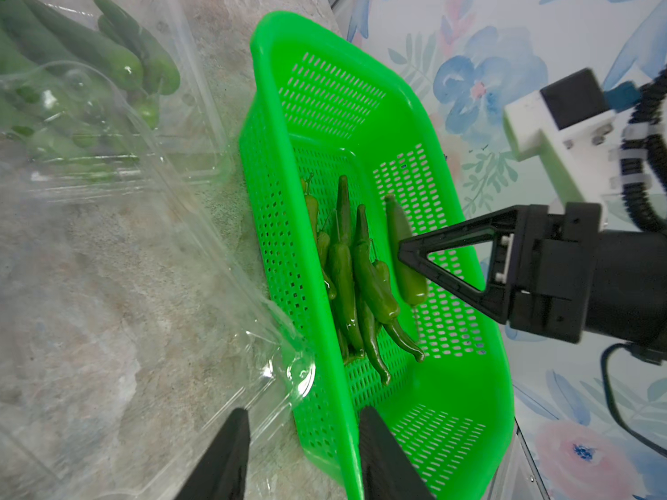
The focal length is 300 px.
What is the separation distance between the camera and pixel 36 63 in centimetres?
15.0

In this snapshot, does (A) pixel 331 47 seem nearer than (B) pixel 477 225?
No

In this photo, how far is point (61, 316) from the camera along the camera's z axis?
0.520ft

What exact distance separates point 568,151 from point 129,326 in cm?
29.1

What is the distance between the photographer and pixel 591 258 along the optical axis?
159mm

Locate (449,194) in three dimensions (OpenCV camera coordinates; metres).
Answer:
(0.136, -0.062, 0.374)

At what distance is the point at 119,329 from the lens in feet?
0.582

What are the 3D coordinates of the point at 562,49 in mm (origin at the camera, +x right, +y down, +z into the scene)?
(285, -237, 405)

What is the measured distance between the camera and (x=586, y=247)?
160 mm

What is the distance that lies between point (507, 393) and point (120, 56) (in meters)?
0.429

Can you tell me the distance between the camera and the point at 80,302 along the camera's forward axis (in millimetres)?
166

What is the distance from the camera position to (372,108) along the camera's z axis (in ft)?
1.203

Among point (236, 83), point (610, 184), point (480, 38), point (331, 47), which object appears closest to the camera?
point (610, 184)

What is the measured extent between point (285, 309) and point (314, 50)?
211 millimetres

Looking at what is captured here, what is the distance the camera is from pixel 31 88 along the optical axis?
0.143m

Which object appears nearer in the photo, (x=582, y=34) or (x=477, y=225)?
(x=477, y=225)

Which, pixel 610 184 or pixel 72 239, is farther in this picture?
pixel 610 184

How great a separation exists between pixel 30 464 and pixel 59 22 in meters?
0.235

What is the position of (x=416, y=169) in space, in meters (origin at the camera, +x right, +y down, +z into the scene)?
(0.103, -0.096, 0.392)

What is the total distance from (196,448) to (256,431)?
46mm

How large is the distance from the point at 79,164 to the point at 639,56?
1.856 feet

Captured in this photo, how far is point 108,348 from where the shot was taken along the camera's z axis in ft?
0.561

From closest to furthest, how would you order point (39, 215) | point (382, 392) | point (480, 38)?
point (39, 215) < point (382, 392) < point (480, 38)
